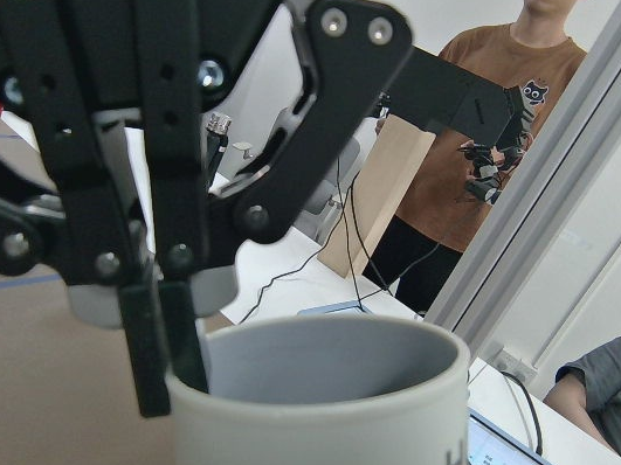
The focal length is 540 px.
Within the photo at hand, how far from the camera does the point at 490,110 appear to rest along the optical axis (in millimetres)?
1112

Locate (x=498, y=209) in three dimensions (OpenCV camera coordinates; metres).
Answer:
(0.177, -0.021, 0.510)

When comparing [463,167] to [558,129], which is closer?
[558,129]

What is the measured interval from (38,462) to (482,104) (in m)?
1.004

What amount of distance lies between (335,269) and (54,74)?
4.006 feet

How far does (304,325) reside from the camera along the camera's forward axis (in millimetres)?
177

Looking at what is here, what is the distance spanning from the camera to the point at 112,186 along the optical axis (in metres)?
0.124

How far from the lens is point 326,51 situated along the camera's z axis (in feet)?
0.390

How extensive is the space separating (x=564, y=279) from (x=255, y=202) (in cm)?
239.6

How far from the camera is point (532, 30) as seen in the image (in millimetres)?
1567

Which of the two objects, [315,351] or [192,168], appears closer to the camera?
[192,168]

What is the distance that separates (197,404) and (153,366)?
0.062ft

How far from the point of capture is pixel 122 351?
580 millimetres

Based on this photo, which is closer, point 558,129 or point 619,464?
point 558,129

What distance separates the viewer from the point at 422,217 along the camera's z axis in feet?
5.207

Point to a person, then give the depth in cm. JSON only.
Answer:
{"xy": [448, 198], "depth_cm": 156.3}

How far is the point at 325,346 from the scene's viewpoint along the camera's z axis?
17.8cm

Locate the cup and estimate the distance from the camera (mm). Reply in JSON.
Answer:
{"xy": [329, 424], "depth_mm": 119}

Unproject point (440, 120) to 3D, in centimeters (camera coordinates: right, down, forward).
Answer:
(28.0, -24.1, 117.0)
